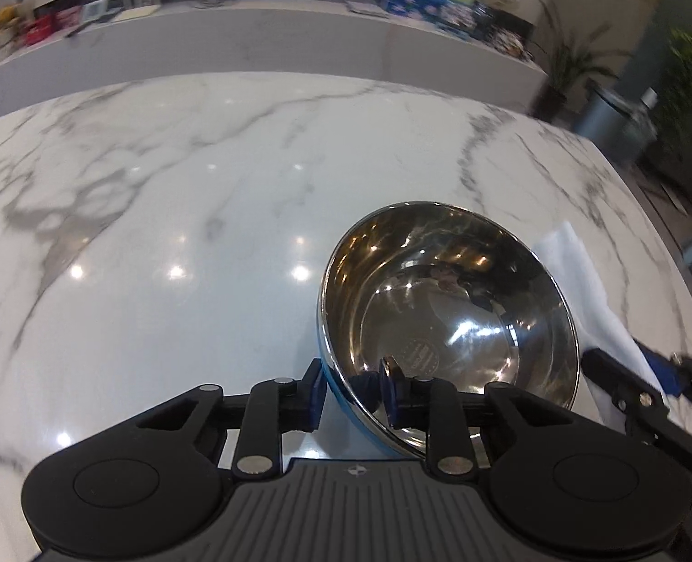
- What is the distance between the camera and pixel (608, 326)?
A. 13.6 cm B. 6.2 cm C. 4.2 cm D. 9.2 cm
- A.
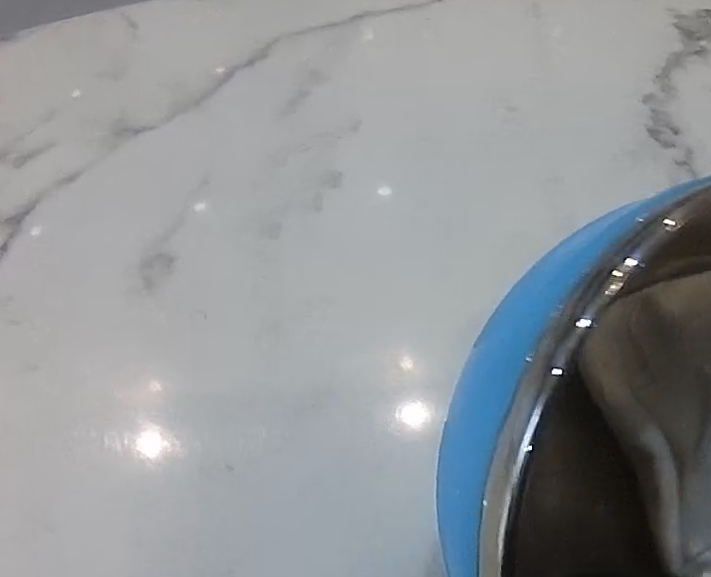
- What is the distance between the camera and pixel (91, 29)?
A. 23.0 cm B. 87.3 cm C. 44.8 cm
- C.
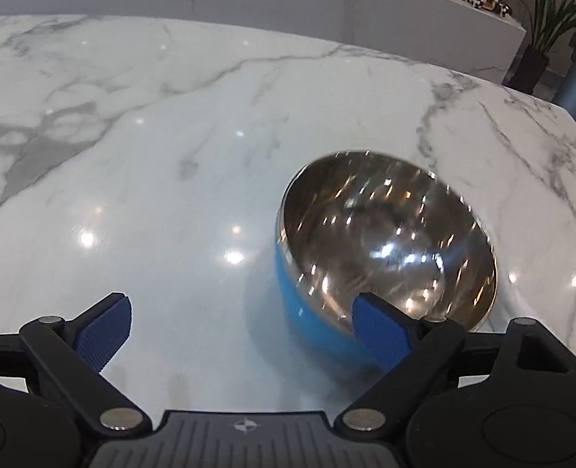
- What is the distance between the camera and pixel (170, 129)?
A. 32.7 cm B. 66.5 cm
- A.
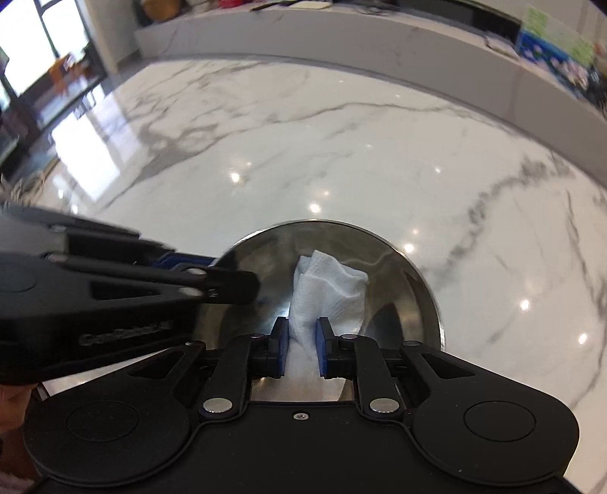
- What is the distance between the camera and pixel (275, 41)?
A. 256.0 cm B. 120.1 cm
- B.
